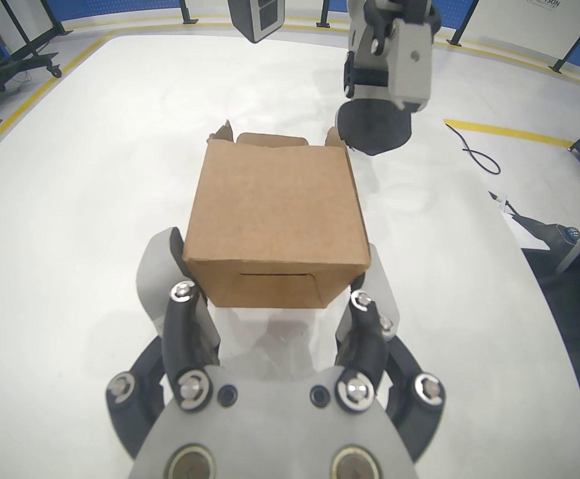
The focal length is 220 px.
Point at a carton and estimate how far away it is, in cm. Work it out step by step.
Location: (272, 204)
Endpoints: (189, 219), (363, 222)
Size in pixels = √((363 - 189)² + (222 - 219)²) = 174 px
True size ≈ 7.9 cm
Depth = focal length · true size / size in pixels = 220 · 7.9 / 174 = 10.0 cm
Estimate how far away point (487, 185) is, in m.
1.097
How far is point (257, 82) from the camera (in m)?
0.326
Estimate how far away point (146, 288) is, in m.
0.086
